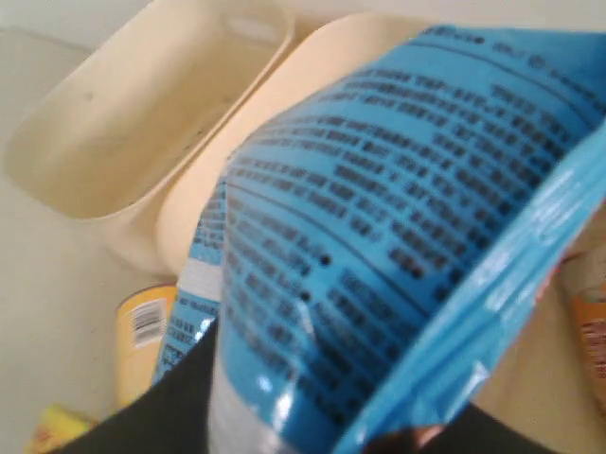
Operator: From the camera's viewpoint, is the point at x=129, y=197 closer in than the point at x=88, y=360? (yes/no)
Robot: no
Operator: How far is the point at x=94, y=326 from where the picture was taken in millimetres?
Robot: 452
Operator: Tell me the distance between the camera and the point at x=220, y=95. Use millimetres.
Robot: 538
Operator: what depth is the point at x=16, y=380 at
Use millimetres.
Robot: 438
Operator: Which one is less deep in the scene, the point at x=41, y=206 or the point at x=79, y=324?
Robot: point at x=79, y=324
